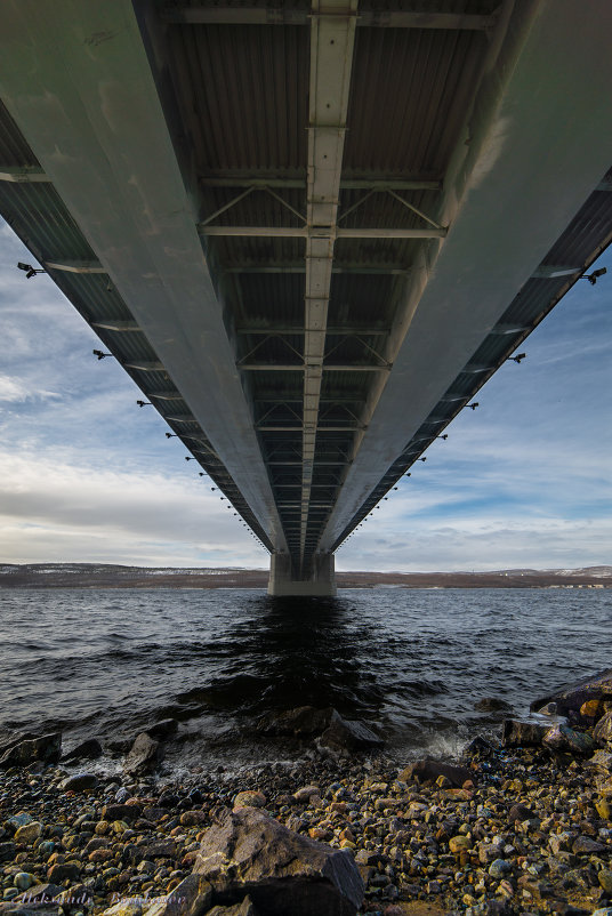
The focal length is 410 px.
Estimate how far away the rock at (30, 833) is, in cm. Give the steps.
Edges: (14, 839), (43, 828)
True size: about 31.9 cm
Apparent size = sqrt((43 - 14)^2 + (839 - 828)^2) = 31 px
Distance from the camera = focal length * true size / apparent size = 410 * 31.9 / 31 = 421.9 cm
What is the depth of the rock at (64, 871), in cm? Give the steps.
Edges: (46, 875), (81, 870)
True size: about 29.6 cm
Apparent size = sqrt((81 - 46)^2 + (875 - 870)^2) = 35 px
Distance from the camera = focal length * true size / apparent size = 410 * 29.6 / 35 = 346.7 cm
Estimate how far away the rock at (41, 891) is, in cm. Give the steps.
Edges: (22, 893), (61, 892)
True size: about 29.7 cm
Apparent size = sqrt((61 - 22)^2 + (893 - 892)^2) = 39 px
Distance from the camera = focal length * true size / apparent size = 410 * 29.7 / 39 = 312.2 cm
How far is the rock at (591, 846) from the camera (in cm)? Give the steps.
Edges: (571, 849), (607, 849)
True size: about 31.8 cm
Apparent size = 607 - 571 = 36 px
Distance from the camera = focal length * true size / apparent size = 410 * 31.8 / 36 = 362.2 cm
